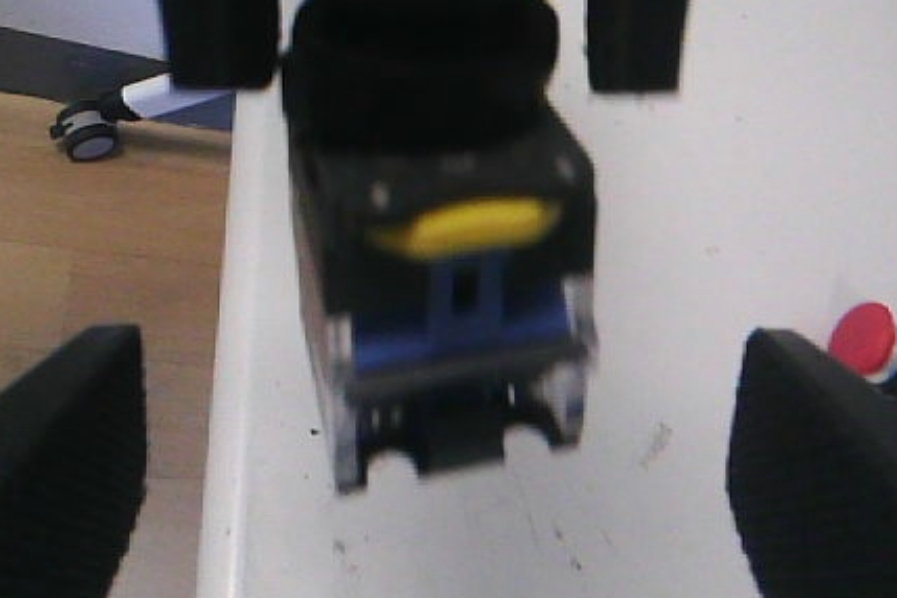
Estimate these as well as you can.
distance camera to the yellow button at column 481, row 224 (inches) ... 4
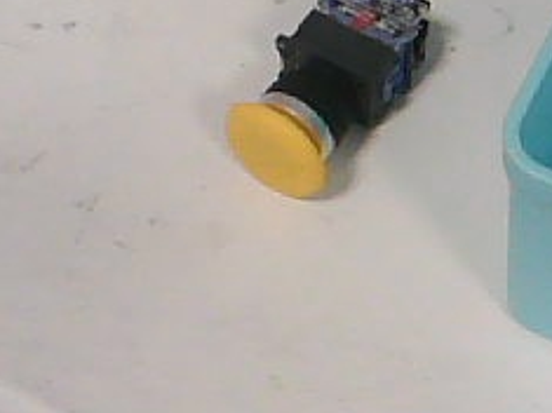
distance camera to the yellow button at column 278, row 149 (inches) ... 15
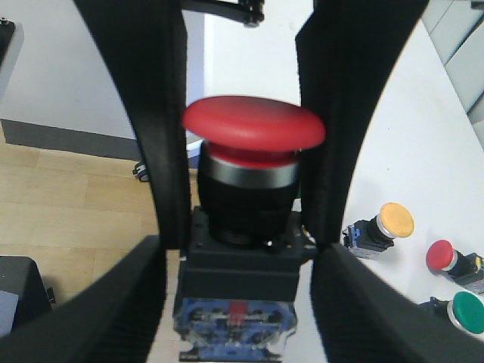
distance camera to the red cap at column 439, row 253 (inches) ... 17
